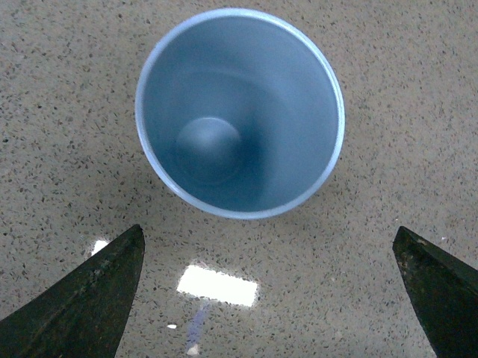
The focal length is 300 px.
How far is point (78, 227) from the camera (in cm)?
18.7
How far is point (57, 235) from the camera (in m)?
0.184
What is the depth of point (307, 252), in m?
0.223
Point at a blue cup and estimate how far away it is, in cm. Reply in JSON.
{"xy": [240, 111], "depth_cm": 19.0}
